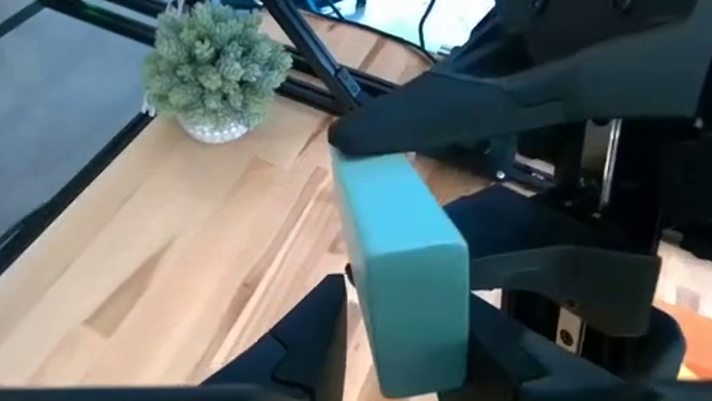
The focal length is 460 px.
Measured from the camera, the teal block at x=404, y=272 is 0.07m away.
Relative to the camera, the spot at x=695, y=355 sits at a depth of 0.43m.
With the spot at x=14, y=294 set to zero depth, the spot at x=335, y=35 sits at 0.28m.
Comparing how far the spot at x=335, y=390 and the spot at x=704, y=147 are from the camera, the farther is the spot at x=704, y=147.
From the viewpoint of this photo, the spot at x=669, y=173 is 0.13m away.
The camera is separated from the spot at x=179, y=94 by 0.46m.
